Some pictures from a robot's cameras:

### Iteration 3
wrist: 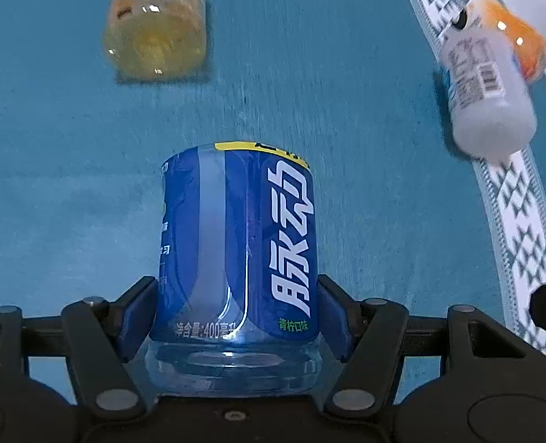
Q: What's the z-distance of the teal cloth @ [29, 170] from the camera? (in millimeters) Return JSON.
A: {"estimate_mm": 195}
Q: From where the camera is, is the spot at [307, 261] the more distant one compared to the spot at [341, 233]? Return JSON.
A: {"estimate": false}

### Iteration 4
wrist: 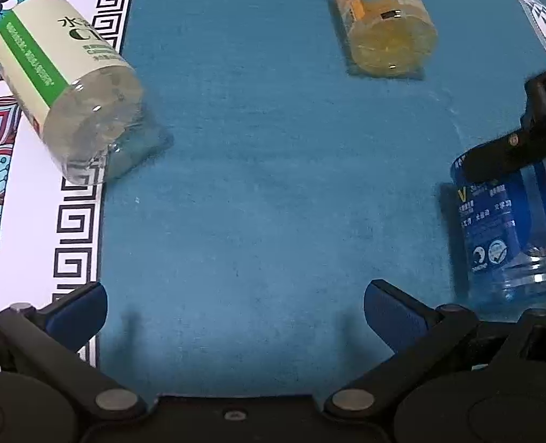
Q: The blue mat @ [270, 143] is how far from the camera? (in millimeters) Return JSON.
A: {"estimate_mm": 230}
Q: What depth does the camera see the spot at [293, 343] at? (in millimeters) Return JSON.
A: {"estimate_mm": 197}
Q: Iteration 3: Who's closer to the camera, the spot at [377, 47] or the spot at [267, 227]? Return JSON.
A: {"estimate": "spot at [267, 227]"}
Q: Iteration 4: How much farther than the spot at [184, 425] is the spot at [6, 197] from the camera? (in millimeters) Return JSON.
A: {"estimate_mm": 137}
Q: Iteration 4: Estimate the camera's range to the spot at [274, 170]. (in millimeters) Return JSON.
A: {"estimate_mm": 225}
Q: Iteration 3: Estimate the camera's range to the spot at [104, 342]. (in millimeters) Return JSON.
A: {"estimate_mm": 80}
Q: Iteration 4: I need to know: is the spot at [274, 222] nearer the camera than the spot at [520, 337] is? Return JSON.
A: {"estimate": false}
